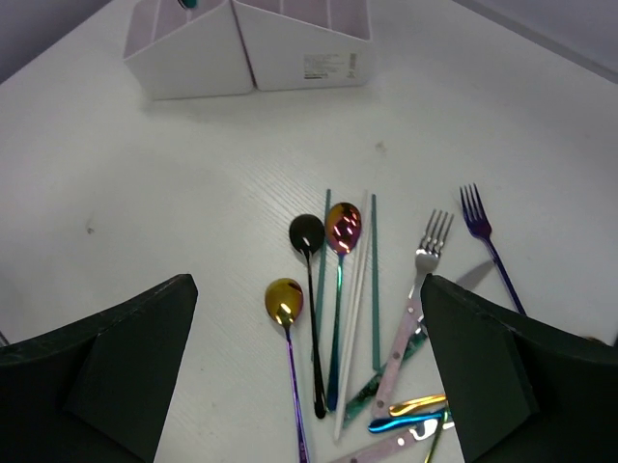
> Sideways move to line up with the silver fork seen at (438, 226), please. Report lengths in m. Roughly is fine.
0.14 to the right
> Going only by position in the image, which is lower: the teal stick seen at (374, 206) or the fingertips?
the fingertips
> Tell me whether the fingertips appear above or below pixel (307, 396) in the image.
above
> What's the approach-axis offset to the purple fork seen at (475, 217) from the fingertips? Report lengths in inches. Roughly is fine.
8
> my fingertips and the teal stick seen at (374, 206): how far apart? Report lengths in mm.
289
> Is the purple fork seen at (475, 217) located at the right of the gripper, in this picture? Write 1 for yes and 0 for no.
1
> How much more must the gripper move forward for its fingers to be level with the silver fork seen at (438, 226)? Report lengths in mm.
193
